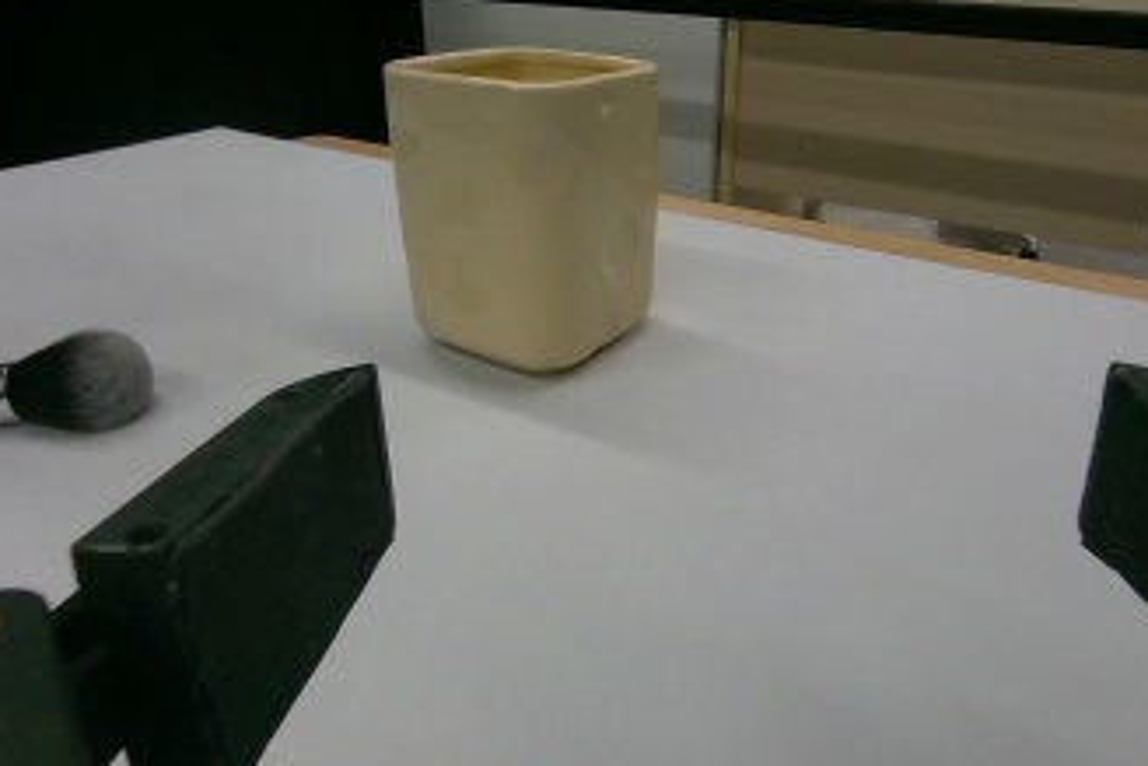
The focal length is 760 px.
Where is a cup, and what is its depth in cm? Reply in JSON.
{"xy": [530, 211], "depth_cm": 25.5}
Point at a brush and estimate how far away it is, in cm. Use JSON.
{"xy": [82, 386], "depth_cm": 24.6}
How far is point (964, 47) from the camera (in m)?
1.28
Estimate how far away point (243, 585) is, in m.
0.07
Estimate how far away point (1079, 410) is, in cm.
28.4
